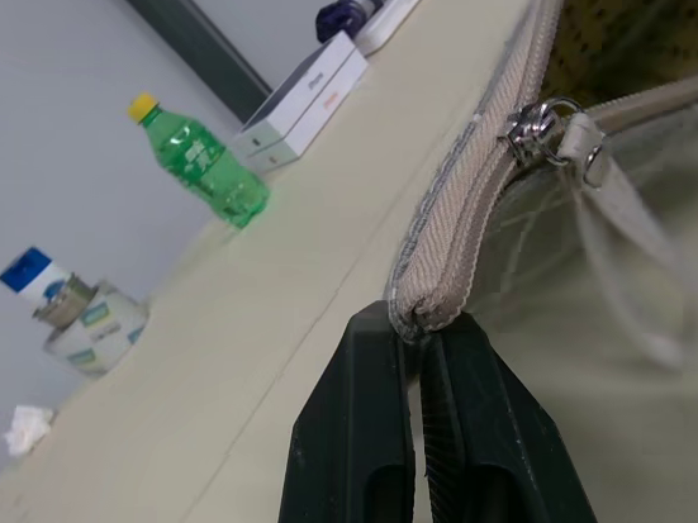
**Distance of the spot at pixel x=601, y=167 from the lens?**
9.0cm.

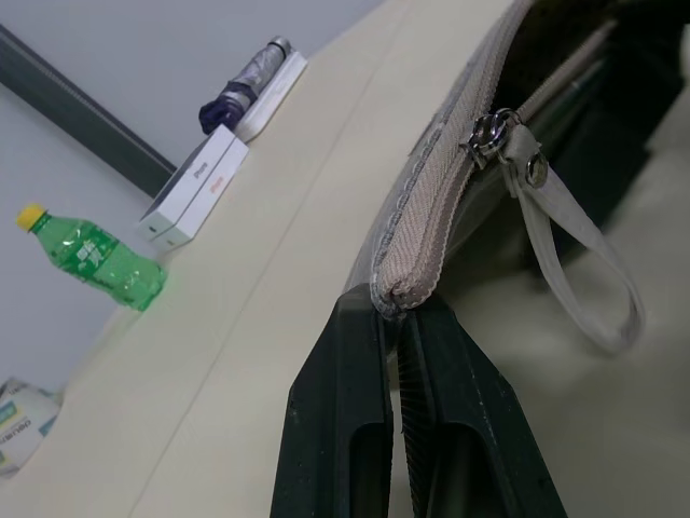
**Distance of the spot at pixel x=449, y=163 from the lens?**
8.6cm.

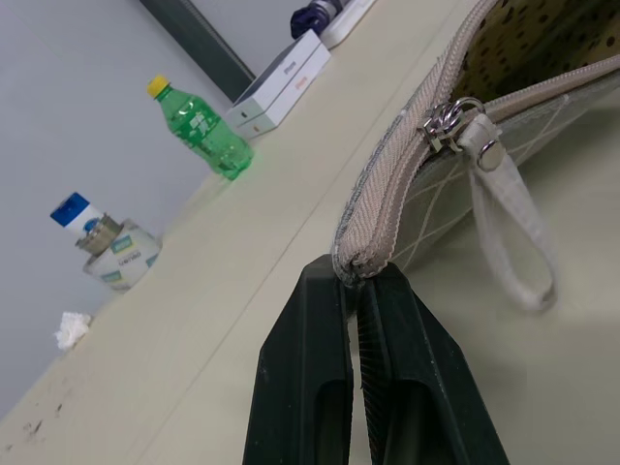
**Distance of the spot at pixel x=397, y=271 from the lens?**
8.0cm.

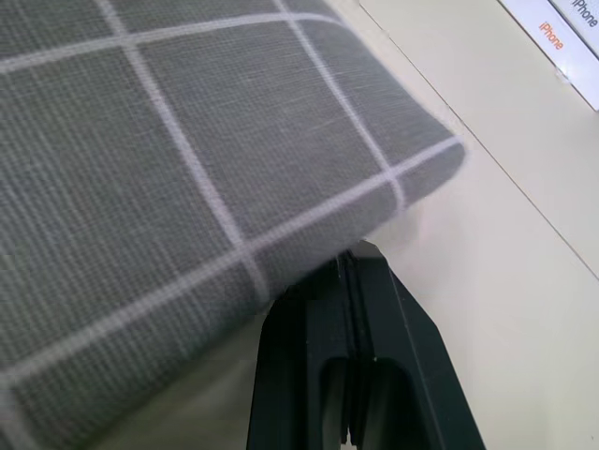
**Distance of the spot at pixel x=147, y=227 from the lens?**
5.8cm.

